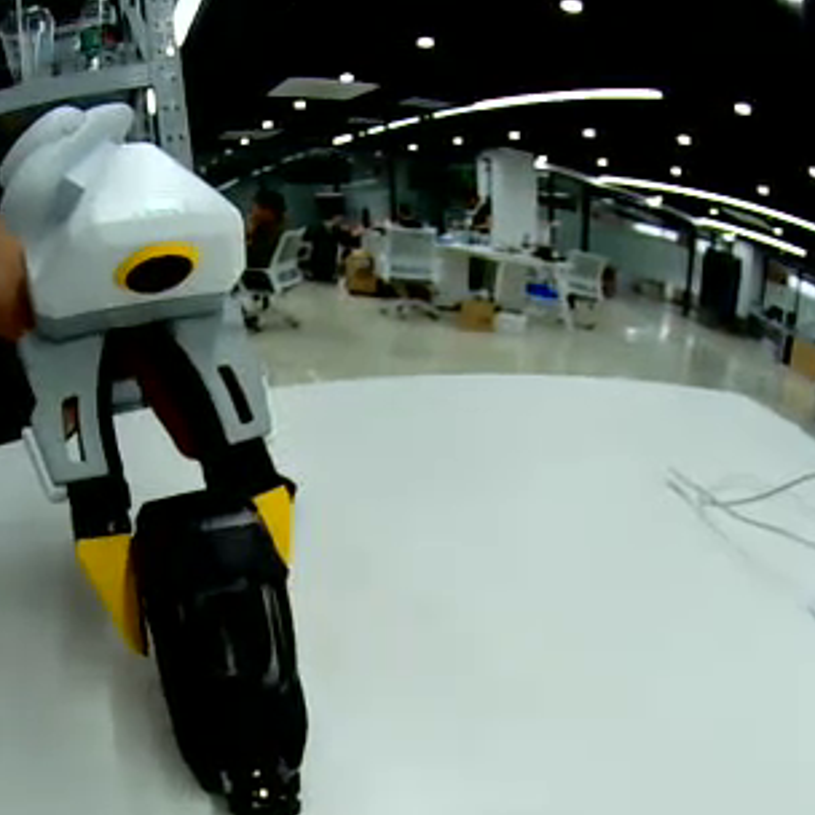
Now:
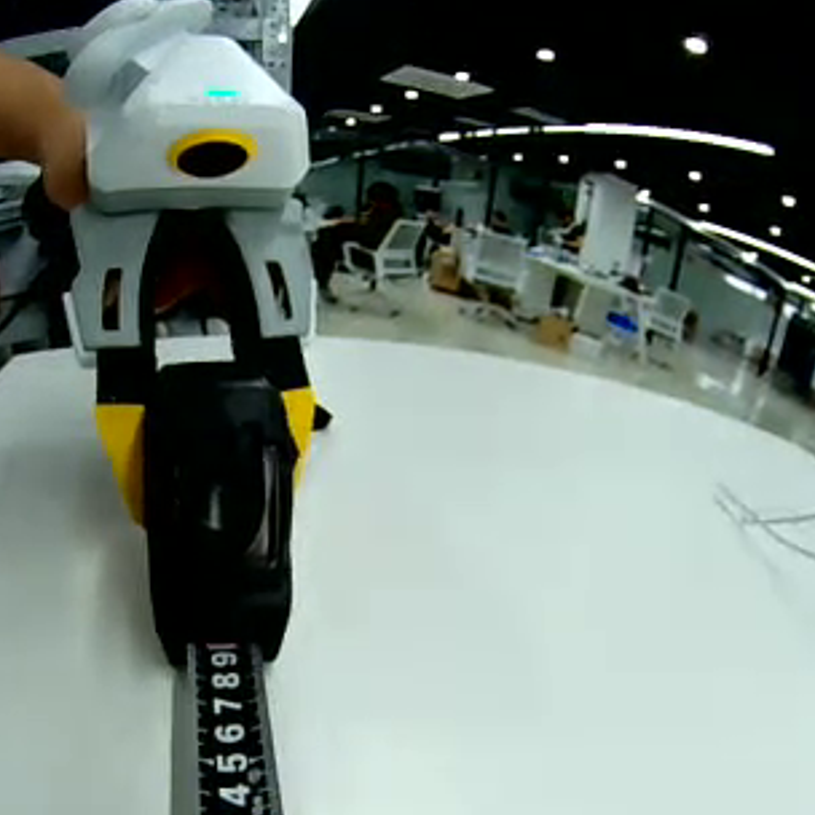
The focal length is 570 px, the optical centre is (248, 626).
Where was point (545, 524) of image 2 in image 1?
[515, 555]
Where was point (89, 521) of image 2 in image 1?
[81, 633]
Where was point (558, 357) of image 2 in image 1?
[487, 342]
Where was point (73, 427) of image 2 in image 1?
[40, 531]
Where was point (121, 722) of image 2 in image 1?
out of view
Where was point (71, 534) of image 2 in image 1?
[65, 651]
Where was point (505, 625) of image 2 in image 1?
[496, 673]
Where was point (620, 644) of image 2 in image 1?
[605, 664]
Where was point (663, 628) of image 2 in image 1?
[642, 636]
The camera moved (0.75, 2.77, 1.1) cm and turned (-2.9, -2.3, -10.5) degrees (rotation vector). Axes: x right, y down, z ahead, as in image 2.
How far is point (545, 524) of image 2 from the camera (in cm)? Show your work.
Same point in image 1: (515, 555)
Lens distortion: too large to triangulate
Estimated depth ≈ 25.6 cm
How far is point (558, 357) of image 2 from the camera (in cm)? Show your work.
Same point in image 1: (487, 342)
Lens distortion: too large to triangulate
Estimated depth ≈ 285.5 cm
